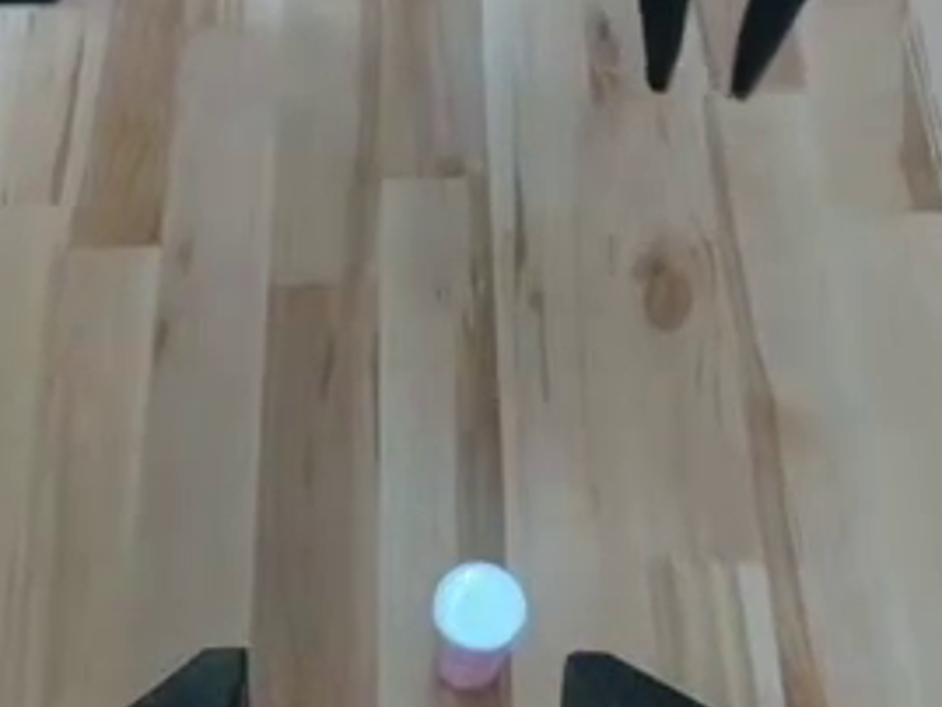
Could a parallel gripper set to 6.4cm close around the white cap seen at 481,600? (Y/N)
Y
